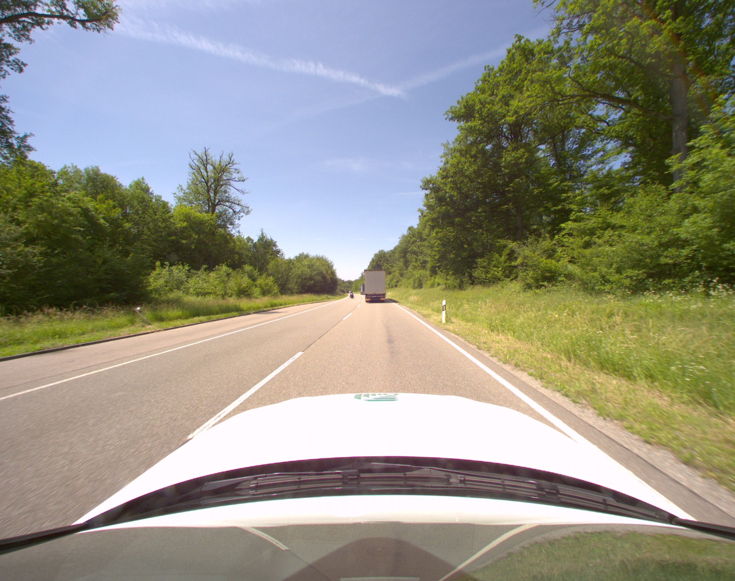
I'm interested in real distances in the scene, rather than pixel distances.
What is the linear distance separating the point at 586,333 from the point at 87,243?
2364 centimetres

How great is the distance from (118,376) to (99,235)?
2892cm

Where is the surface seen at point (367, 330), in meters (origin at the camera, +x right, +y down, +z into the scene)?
(-0.18, 1.56, 10.39)

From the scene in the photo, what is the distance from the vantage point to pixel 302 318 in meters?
15.9

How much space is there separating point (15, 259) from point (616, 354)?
2116 centimetres

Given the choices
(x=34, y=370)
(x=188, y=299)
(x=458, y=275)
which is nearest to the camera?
(x=34, y=370)

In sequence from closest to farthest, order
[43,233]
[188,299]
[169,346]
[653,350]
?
[653,350] < [169,346] < [43,233] < [188,299]

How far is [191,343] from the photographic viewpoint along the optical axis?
8.50m

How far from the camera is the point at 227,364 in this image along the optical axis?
5883 millimetres

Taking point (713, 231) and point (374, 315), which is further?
point (374, 315)

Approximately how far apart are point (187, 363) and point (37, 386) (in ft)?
7.13

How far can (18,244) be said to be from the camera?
1334 centimetres

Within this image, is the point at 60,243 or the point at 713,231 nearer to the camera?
the point at 713,231

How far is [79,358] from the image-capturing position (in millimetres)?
6767

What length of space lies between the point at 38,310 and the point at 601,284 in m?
25.8

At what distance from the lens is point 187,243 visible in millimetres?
39280

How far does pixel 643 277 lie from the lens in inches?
394

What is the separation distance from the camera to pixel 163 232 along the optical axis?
37406mm

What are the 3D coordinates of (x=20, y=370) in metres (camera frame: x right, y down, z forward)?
(-7.27, 1.67, 5.68)

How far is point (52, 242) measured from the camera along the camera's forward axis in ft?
49.1

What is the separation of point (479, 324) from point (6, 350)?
1489cm

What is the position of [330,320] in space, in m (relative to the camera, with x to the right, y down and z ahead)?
(-2.16, 1.64, 14.18)

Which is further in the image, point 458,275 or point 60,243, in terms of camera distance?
point 458,275
